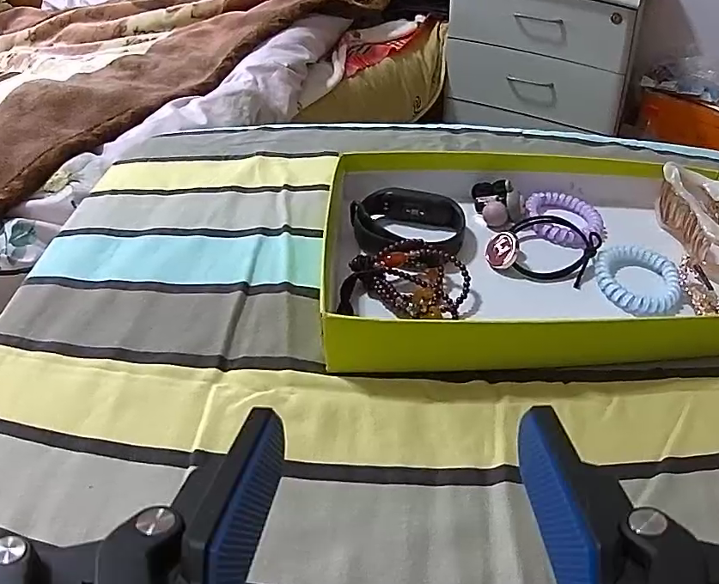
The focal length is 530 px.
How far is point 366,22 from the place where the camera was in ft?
3.383

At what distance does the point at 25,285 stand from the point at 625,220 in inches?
15.39

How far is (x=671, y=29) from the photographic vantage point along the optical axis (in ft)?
3.611

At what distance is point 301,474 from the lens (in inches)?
7.62

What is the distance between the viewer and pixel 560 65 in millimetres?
941

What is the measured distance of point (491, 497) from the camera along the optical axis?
0.183 m

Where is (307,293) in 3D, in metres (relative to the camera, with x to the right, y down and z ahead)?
(-0.027, 0.001, 0.270)

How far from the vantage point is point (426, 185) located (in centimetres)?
33.2

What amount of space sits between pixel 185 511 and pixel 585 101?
3.576ft

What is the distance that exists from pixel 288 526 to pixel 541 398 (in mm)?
119

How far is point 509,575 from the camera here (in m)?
0.158

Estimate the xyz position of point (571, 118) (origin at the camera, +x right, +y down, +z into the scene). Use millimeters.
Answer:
(439, -362, 998)

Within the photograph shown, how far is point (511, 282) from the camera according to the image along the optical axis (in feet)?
0.892

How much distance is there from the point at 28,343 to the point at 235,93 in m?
0.499

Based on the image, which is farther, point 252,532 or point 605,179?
point 605,179

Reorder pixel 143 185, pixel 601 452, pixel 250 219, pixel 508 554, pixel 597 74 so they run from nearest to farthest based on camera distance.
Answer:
pixel 508 554
pixel 601 452
pixel 250 219
pixel 143 185
pixel 597 74

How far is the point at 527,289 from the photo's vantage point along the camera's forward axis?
10.54 inches

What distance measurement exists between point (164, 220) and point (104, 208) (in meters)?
0.060

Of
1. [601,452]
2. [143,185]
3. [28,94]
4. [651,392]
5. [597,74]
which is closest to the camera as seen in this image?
[601,452]

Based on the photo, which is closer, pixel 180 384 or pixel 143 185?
pixel 180 384

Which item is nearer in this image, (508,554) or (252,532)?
(252,532)

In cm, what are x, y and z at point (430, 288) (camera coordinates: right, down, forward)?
(3.5, -0.1, 25.8)

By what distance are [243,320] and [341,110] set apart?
71.7 cm
